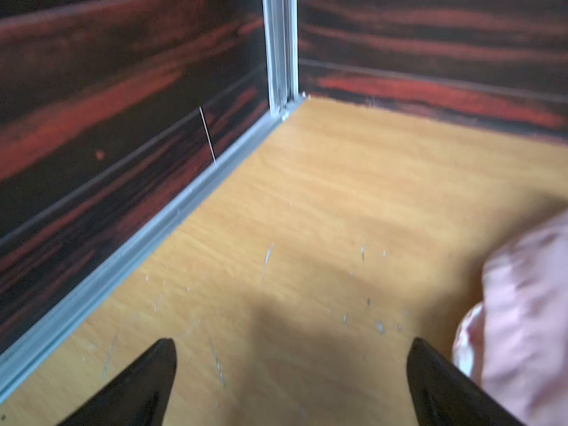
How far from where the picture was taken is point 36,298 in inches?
8.86

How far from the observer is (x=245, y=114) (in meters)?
0.418

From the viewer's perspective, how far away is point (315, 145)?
32.3 centimetres

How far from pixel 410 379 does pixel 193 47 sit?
0.351m

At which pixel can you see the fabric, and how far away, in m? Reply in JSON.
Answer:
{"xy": [545, 313], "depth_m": 0.131}

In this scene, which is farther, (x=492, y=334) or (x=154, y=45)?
(x=154, y=45)

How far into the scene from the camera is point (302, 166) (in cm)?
29.6

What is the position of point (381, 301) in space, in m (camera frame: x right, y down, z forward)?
(0.076, 0.064, 0.182)

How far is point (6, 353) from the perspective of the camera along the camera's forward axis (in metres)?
0.204

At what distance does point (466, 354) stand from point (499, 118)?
0.351m

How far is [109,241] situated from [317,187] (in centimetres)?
23.9

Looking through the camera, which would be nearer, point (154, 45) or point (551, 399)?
point (551, 399)

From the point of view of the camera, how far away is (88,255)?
0.254 metres

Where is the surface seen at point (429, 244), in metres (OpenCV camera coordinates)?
(0.131, 0.027, 0.213)

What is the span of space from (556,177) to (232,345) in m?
0.372

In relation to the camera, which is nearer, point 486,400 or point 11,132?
point 486,400

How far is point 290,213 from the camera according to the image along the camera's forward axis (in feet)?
0.810

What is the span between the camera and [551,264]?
14.5 centimetres
